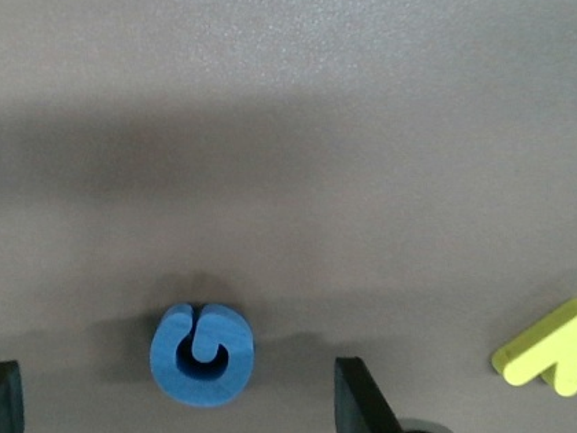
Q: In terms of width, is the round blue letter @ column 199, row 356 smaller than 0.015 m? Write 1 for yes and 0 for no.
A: 0
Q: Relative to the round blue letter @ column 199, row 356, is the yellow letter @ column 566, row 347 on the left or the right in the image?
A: right
